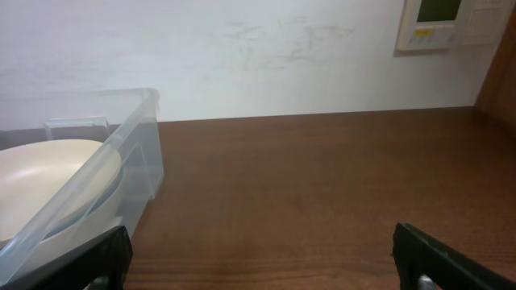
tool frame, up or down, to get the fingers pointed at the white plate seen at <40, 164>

down

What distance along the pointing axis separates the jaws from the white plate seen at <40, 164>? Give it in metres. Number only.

0.246

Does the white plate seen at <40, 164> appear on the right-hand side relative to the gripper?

No.

